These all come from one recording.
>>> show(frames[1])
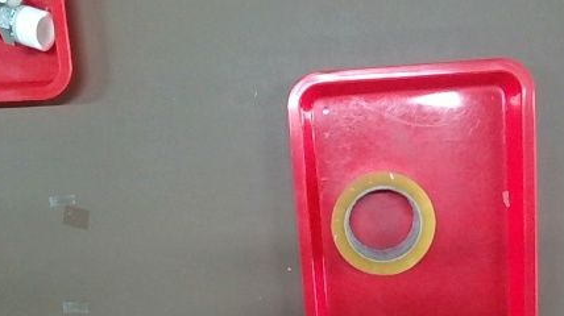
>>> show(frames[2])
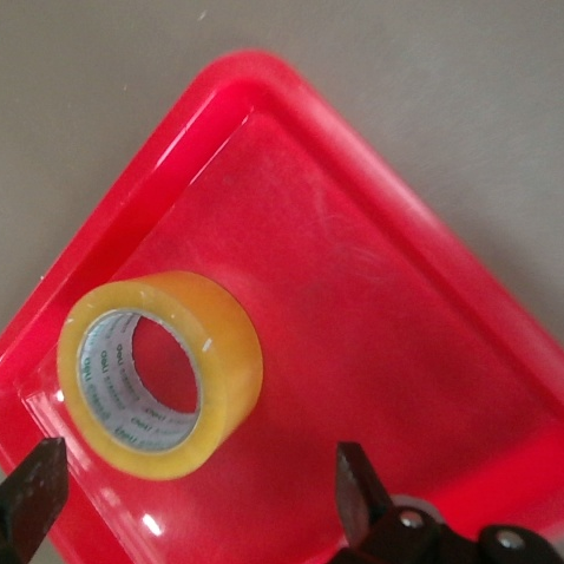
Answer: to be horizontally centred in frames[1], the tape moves left.
